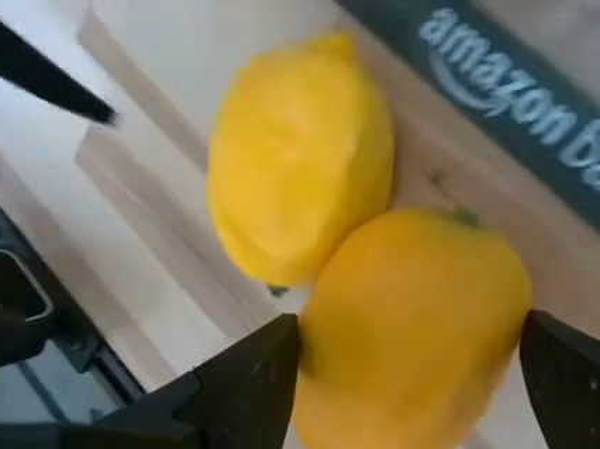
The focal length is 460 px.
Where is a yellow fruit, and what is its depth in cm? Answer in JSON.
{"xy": [414, 311], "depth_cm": 9.7}
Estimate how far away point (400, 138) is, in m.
0.140
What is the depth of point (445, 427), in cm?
9.9
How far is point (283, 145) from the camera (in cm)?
11.1
